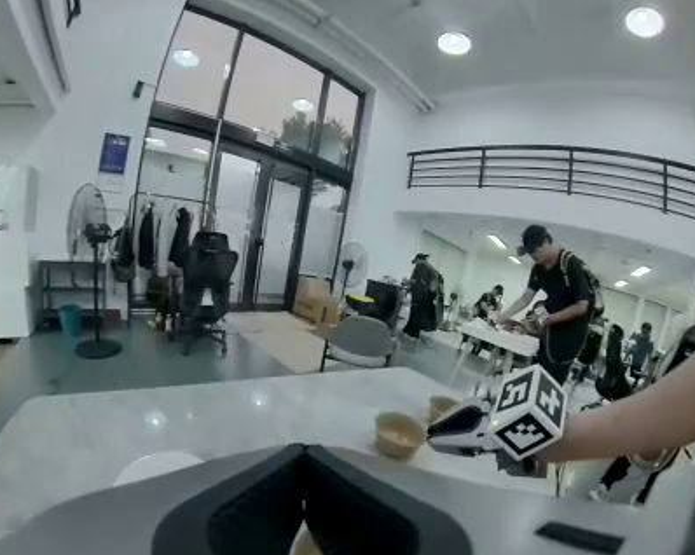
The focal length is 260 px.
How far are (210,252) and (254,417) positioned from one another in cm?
194.4

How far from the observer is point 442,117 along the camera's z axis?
17.088 feet

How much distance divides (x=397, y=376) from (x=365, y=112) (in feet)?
17.623

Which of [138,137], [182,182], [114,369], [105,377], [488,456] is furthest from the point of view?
[182,182]

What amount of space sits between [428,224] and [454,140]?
1.845 meters

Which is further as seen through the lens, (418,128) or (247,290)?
(418,128)

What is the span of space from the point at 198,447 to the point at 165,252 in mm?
2893

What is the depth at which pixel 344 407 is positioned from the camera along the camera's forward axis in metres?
0.611

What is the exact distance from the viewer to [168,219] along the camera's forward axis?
8.827 ft

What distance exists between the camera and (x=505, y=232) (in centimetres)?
493.5

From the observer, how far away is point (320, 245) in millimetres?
4774

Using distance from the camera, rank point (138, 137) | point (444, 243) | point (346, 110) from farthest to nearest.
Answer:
point (444, 243)
point (346, 110)
point (138, 137)

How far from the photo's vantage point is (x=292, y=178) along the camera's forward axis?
419.2cm

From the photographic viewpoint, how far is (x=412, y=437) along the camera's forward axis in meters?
0.507

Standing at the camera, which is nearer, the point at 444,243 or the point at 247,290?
the point at 247,290

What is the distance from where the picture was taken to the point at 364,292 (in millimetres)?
5211

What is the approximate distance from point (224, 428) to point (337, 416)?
0.263 metres

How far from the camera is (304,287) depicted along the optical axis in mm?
4270

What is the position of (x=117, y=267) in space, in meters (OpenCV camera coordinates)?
(-2.403, -0.190, 2.189)

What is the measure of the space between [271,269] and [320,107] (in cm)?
297.8

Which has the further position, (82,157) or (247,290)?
(247,290)

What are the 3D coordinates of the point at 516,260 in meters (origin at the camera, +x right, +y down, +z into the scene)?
(3.858, -0.464, 5.785)

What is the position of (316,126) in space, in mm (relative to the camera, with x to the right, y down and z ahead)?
(-451, -2618, 4344)
